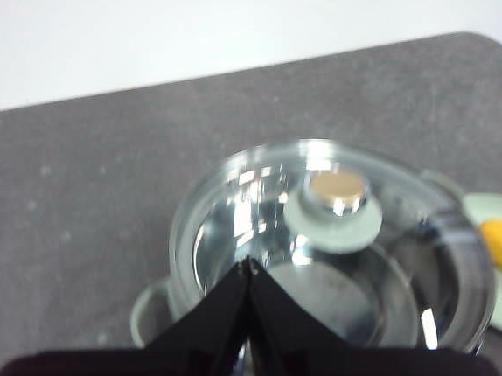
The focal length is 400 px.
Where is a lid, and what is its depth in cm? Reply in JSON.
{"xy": [396, 289], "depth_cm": 39.0}
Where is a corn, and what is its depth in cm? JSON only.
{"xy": [501, 235], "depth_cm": 45.3}
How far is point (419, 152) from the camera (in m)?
0.627
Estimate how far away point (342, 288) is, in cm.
42.9
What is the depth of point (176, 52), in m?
0.752
